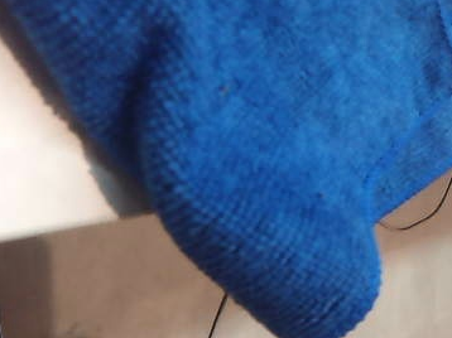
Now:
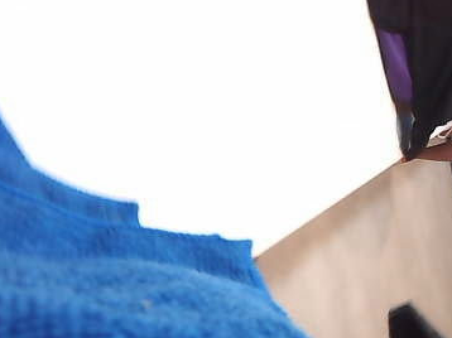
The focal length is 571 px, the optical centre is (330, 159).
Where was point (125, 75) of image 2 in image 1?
out of view
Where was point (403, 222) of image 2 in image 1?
out of view
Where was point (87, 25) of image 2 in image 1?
out of view
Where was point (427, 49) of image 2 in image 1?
out of view
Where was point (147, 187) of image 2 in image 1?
out of view
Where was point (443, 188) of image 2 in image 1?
out of view
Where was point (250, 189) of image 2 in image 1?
out of view
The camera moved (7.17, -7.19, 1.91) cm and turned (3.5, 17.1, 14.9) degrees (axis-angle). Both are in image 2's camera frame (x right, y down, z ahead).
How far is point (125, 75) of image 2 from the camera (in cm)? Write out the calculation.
Match in image 1: out of view, so can't triangulate
Depth ≈ 26.6 cm
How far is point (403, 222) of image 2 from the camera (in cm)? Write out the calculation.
Match in image 1: out of view, so can't triangulate
Depth ≈ 295.2 cm
